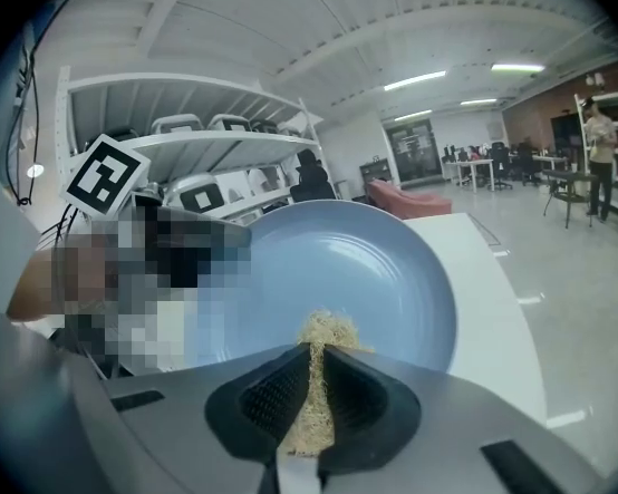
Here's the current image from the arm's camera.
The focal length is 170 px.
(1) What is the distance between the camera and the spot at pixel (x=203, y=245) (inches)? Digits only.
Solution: 6.0
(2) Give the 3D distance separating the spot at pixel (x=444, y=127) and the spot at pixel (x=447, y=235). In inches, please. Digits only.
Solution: 247.5
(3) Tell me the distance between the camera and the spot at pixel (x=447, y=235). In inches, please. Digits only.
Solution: 11.9
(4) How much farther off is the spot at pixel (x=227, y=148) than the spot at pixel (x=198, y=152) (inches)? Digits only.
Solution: 6.0
